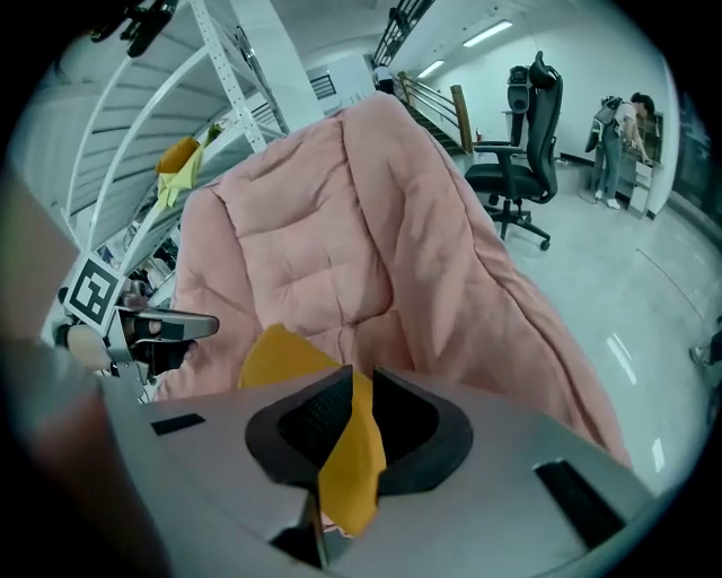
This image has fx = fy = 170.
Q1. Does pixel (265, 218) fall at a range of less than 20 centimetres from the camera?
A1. No.

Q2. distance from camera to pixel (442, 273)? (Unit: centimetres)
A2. 16.5 centimetres.

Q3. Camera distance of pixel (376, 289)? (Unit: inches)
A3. 13.8 inches.

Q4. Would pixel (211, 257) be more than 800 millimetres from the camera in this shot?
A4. No.

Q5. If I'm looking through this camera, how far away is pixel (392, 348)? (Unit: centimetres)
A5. 28.4 centimetres.

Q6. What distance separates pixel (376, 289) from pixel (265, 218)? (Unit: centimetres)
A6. 32.1 centimetres.

